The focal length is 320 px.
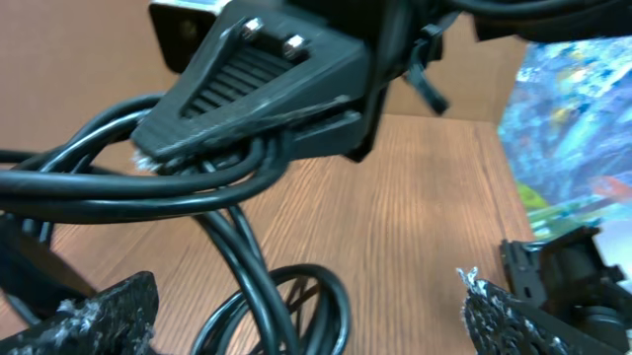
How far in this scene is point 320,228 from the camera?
1.781 ft

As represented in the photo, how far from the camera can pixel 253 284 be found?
0.091 meters

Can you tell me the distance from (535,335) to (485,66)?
777 millimetres

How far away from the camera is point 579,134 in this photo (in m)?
0.766

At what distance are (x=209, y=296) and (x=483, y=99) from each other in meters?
0.719

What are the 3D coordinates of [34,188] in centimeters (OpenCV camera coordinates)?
(-5.9, 0.2, 6.6)

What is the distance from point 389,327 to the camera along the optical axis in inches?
16.03

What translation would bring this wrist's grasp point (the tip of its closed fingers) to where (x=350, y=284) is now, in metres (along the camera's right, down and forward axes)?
(0.048, 0.118, 0.361)

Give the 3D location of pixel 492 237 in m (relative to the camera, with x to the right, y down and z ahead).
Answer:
(0.280, 0.095, 0.511)

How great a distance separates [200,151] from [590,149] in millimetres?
989

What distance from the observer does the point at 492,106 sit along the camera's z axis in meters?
0.763

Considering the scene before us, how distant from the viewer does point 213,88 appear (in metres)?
0.107

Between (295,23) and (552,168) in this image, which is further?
(552,168)

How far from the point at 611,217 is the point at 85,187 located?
1.199 metres

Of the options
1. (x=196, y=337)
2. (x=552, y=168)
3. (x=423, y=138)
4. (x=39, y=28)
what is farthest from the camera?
(x=552, y=168)

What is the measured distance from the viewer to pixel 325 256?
49.7 cm

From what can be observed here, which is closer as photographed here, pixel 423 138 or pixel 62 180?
pixel 62 180

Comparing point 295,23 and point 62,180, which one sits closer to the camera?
point 62,180

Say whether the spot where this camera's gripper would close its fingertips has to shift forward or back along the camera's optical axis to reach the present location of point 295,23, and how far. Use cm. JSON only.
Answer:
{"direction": "forward", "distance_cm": 2.0}

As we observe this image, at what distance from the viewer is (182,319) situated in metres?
0.426

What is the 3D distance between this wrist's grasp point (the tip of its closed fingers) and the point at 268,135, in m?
0.051

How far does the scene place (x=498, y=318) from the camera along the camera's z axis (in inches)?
3.13

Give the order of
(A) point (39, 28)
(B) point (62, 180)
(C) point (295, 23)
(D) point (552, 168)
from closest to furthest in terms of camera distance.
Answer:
(B) point (62, 180) < (C) point (295, 23) < (A) point (39, 28) < (D) point (552, 168)

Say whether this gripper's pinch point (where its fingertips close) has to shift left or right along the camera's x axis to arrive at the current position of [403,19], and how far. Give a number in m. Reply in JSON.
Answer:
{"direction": "right", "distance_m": 0.032}

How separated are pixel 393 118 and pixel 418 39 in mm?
685

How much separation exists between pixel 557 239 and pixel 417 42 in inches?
10.94

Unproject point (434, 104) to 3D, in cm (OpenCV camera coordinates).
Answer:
(5.4, -3.4, 14.8)
